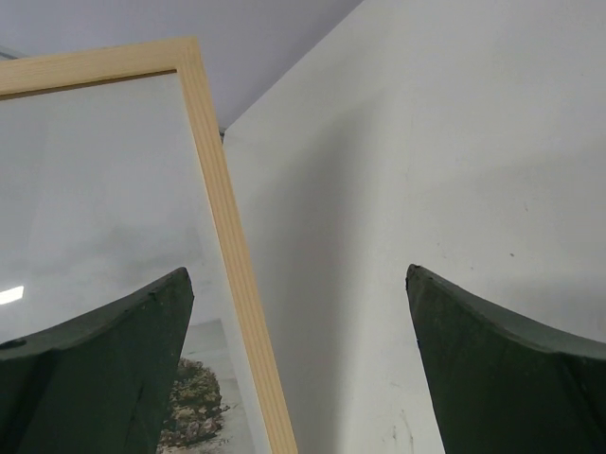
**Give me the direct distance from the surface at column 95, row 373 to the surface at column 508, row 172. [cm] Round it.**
26

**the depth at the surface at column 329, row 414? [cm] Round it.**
34

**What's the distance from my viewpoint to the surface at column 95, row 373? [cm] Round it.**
8

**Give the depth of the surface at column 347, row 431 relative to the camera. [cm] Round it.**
32

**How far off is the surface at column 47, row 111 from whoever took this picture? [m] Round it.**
0.25

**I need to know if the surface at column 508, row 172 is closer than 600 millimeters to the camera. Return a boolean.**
true

